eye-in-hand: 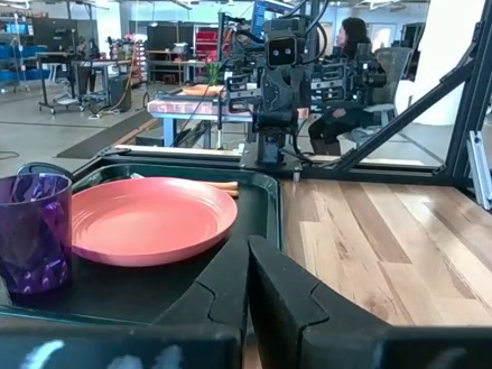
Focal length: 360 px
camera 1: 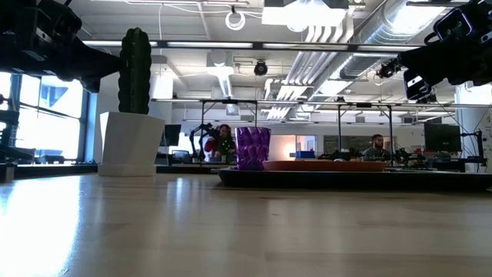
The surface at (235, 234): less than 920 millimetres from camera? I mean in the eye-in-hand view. yes
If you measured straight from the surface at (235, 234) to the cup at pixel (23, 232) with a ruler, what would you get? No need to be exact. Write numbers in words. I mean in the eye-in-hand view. two hundred seventy-five millimetres
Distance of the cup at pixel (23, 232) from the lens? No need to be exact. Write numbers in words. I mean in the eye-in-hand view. three hundred thirty-three millimetres
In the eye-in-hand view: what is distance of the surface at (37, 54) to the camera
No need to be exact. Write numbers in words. four thousand eight hundred ninety-one millimetres
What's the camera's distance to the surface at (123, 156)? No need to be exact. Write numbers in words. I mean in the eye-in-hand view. seven hundred eighty-five millimetres
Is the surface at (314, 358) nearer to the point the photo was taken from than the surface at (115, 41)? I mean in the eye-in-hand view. yes
